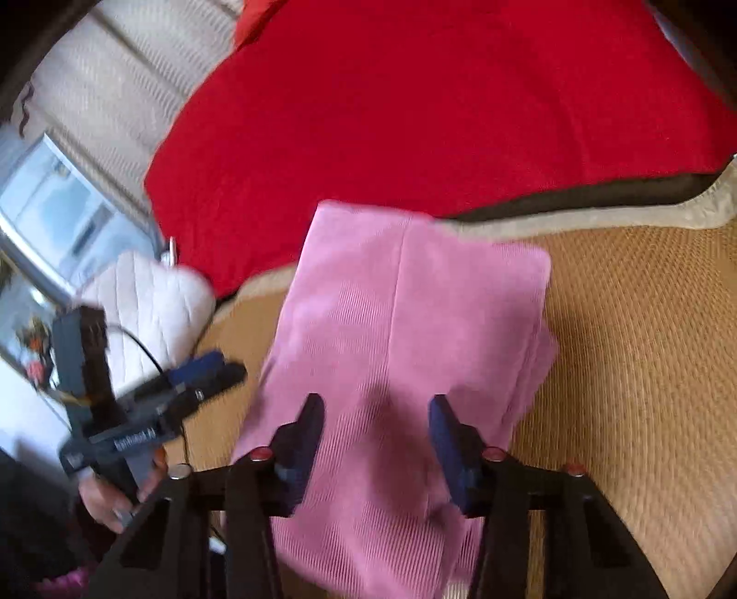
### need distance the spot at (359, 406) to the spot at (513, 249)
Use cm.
Close to 14.6 centimeters.

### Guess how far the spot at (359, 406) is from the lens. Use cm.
It's about 16.0 centimeters away.

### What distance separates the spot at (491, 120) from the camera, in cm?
I'd say 25.0 centimeters.

